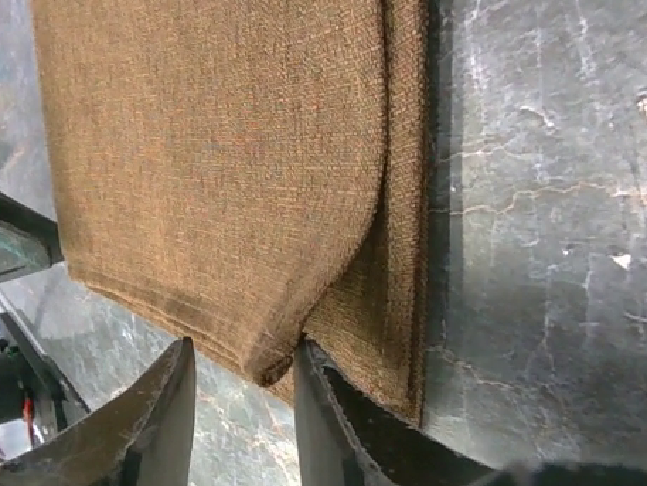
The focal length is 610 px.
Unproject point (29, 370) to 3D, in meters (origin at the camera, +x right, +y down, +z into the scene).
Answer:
(-0.254, 0.110, 0.497)

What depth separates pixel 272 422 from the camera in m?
0.206

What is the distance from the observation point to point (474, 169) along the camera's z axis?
0.129 meters

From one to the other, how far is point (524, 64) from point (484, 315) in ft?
0.162

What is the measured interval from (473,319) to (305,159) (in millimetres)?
60

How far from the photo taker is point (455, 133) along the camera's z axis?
13.1 centimetres

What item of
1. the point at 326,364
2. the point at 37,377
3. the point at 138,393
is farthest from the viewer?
the point at 37,377

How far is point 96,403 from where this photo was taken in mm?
378

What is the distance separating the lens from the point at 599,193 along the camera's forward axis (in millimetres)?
110

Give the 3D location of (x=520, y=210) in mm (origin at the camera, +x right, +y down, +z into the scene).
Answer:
(37, -6, 122)

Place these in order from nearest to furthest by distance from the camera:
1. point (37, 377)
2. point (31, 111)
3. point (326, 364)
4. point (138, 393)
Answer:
point (138, 393) < point (326, 364) < point (31, 111) < point (37, 377)

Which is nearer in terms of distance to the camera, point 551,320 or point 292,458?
point 551,320

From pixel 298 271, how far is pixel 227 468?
0.113 meters

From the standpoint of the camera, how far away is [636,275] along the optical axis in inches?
4.22

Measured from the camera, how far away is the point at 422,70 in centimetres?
13.2

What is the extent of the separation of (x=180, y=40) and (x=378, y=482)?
0.178 metres

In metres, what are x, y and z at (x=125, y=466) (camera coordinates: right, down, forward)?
(-0.024, 0.027, 0.071)

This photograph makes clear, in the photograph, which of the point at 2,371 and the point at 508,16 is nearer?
the point at 508,16

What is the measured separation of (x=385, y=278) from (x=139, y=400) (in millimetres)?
67

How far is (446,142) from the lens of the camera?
0.437 feet

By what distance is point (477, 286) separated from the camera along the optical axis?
0.433 feet

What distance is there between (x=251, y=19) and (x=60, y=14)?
151 millimetres

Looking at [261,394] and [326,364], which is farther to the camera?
[261,394]
